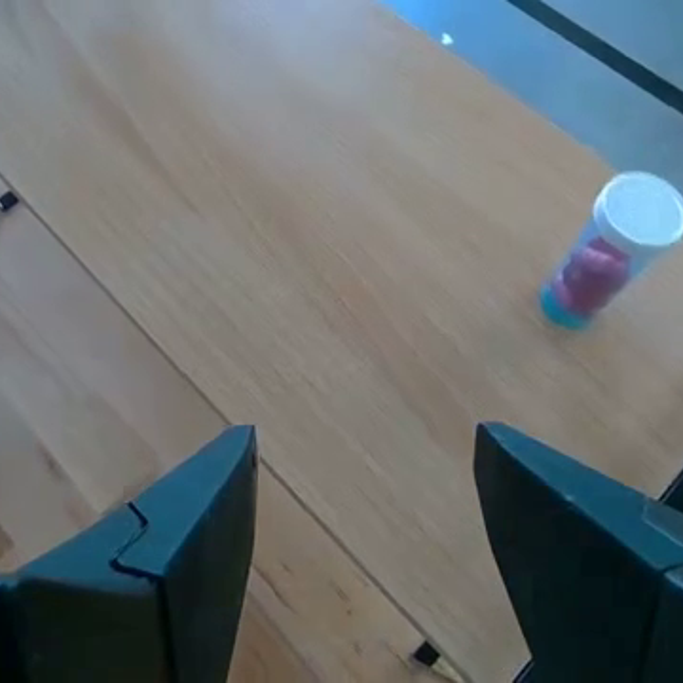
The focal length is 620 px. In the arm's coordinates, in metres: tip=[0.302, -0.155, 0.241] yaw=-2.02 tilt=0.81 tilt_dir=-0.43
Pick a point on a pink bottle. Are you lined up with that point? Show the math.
Pink bottle: pixel (609, 249)
Where the gripper would land if lowered straight down: (353, 537)
Error right in the picture ≈ 0.082 m
Error up in the picture ≈ 0.082 m
Picture right, in the arm's axes = (cos(yaw), sin(yaw)) = (cos(-2.02), sin(-2.02)) = (-0.434, -0.901)
Picture up, in the arm's axes = (-sin(yaw), cos(yaw)) = (0.901, -0.434)
Move = error right × picture right + error up × picture up = 0.082 × (-0.434, -0.901) + 0.082 × (0.901, -0.434) = (0.038, -0.109) m
Goal = tip + move = (0.302, -0.155) + (0.038, -0.109) = (0.340, -0.264) m
Distance to move = √(0.038² + (-0.109)²) = 0.115 m
Lined up (within 0.02 m)? 0.115 ≥ 0.02, so no
